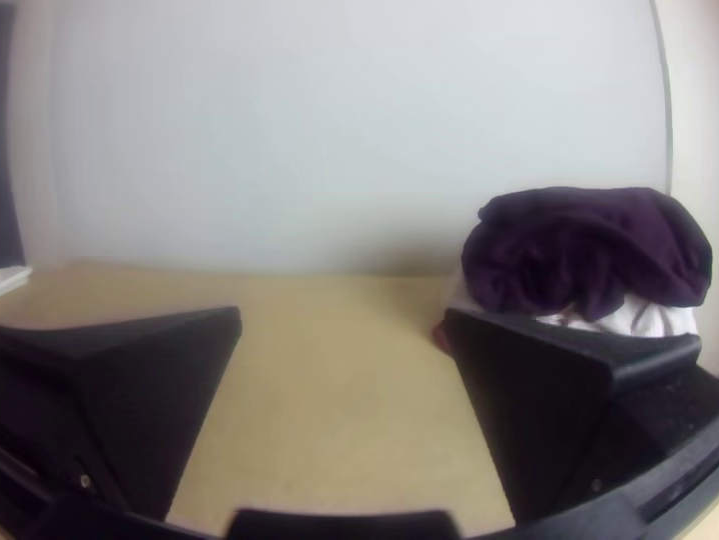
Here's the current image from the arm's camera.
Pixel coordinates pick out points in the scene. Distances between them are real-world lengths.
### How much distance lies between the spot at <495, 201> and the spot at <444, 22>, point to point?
42.4 cm

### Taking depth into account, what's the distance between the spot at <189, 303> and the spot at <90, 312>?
20.2 cm

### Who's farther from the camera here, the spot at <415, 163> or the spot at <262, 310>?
the spot at <415, 163>

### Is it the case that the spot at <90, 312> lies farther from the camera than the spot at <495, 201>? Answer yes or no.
yes

